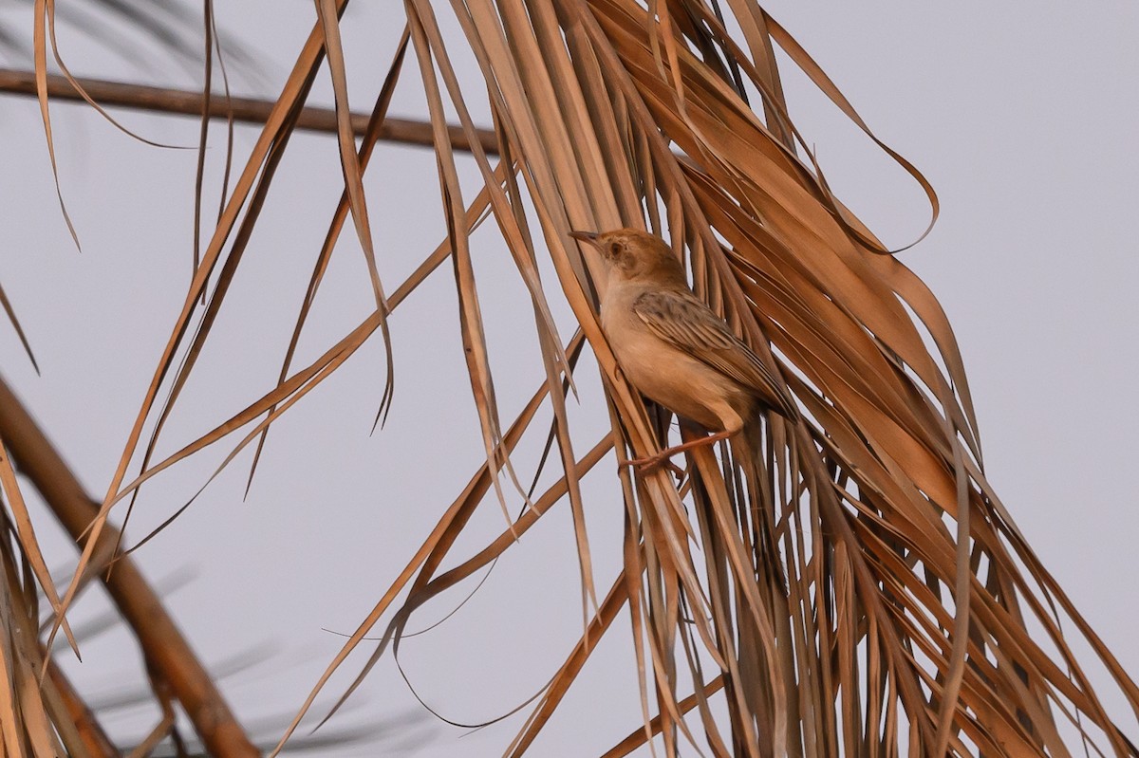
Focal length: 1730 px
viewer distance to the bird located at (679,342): 18 in
